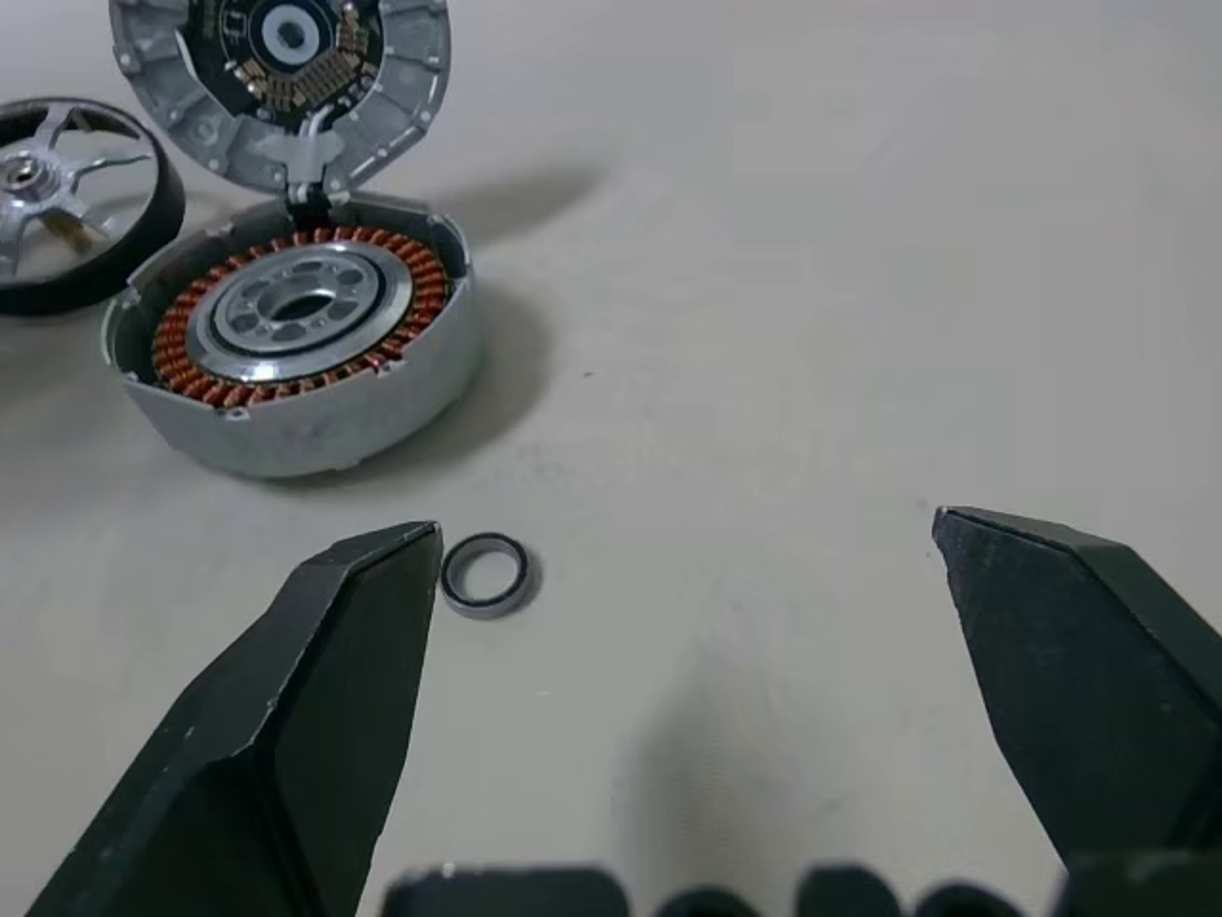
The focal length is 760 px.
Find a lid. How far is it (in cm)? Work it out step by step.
Location: (291, 96)
Endpoints: (140, 101), (442, 101)
Size in pixels = 442 - 140 = 302 px
Real size: about 8.3 cm
Distance from the camera = focal length * real size / size in pixels = 760 * 8.3 / 302 = 20.9 cm
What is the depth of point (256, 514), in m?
0.185
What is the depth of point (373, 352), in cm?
18.1
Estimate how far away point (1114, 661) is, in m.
0.069
